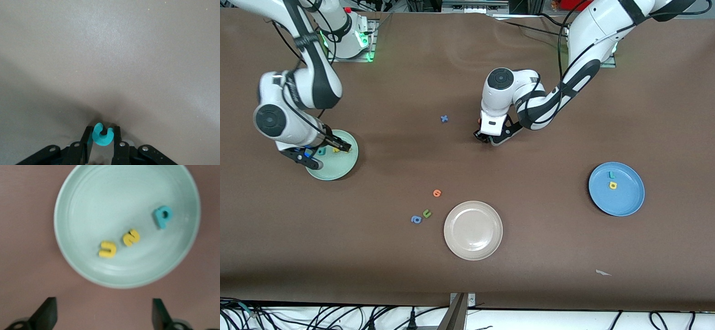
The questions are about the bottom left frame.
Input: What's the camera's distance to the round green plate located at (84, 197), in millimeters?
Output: Close to 238 mm.
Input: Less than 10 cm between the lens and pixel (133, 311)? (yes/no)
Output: No.
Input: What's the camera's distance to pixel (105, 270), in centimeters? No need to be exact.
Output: 28 cm from the camera.
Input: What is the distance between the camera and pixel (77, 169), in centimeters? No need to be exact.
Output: 20 cm.
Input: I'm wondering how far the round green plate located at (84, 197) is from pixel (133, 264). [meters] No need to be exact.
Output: Close to 0.13 m.
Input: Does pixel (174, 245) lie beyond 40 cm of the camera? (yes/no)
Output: No.
